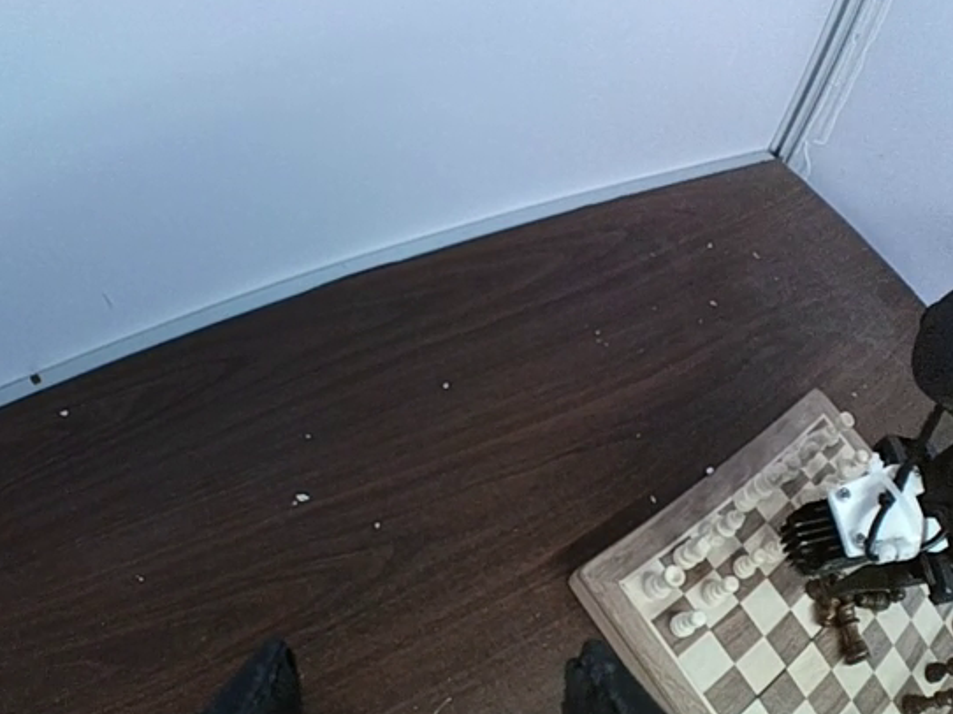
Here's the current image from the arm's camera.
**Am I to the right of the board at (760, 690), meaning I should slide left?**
no

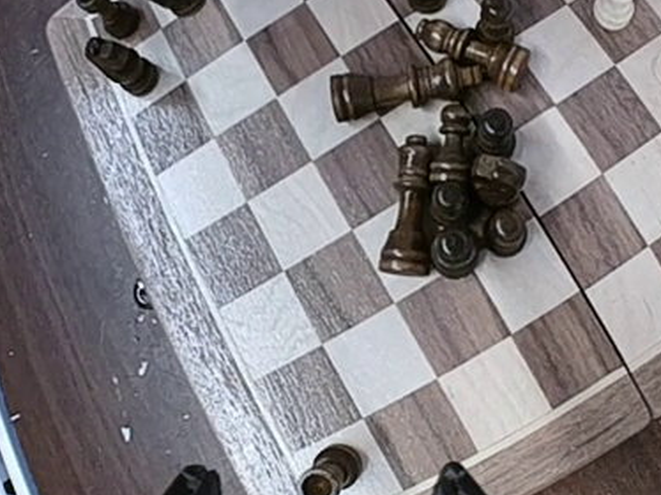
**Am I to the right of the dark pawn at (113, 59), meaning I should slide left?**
yes

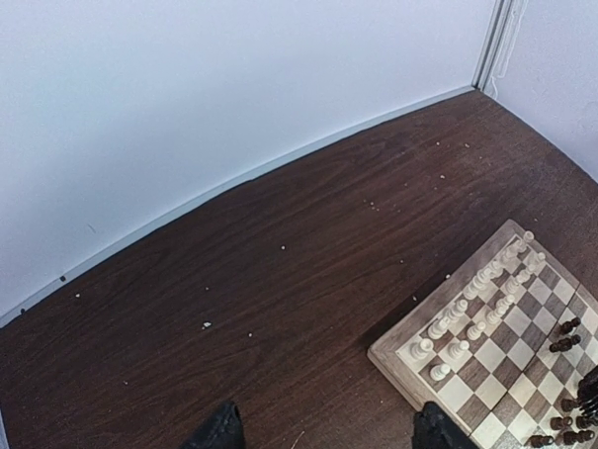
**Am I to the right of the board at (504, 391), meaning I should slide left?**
no

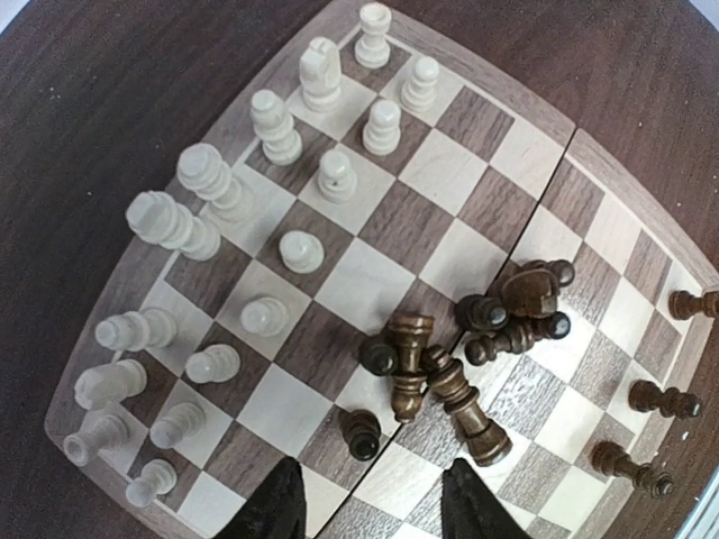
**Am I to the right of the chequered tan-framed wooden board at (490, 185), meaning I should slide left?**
no

